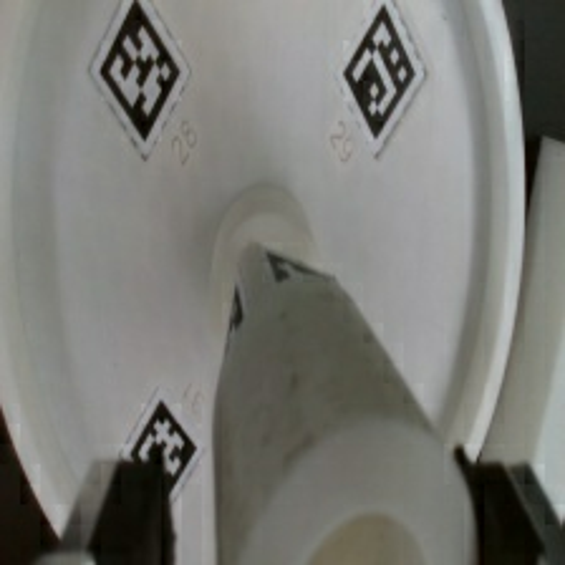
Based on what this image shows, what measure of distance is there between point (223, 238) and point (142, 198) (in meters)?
0.032

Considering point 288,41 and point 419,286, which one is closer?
point 288,41

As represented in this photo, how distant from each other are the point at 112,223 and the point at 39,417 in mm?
53

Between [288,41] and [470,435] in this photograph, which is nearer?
[288,41]

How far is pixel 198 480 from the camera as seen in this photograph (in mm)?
177

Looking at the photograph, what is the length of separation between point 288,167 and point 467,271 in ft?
0.265

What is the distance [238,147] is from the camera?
152mm

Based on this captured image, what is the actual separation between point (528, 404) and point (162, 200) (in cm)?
15.6

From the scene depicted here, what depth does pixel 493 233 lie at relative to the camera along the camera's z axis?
165 millimetres

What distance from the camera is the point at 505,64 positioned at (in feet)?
0.485

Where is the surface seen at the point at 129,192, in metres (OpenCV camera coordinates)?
(-0.059, -0.018, 0.151)

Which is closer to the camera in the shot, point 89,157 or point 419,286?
point 89,157

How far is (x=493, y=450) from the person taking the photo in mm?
174

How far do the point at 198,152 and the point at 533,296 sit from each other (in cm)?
13.7

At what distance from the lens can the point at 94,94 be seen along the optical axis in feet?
0.470

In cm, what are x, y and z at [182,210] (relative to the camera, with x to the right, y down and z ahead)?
(-4.0, -1.5, 15.4)

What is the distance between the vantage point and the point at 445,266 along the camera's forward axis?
16.9 centimetres

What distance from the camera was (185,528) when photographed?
181mm

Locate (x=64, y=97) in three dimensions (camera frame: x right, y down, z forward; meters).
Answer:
(-0.079, -0.036, 0.142)

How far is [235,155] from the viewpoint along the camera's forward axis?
0.152 meters

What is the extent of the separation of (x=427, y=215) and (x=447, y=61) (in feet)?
0.112
